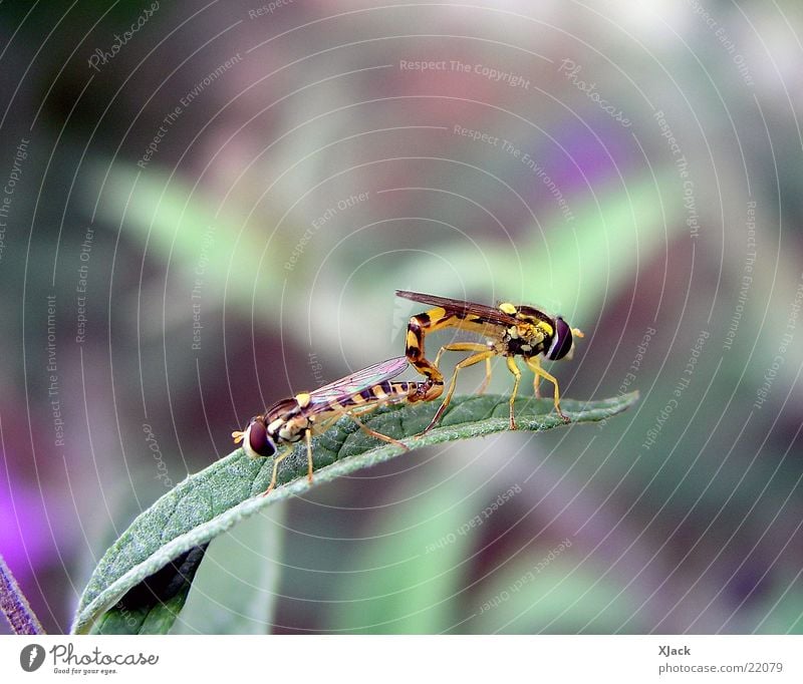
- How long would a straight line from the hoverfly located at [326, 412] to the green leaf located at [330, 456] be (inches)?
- approx. 0.1 in
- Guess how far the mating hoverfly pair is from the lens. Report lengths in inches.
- approx. 1.8 in
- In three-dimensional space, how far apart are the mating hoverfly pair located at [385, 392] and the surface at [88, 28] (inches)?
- approx. 1.0 in
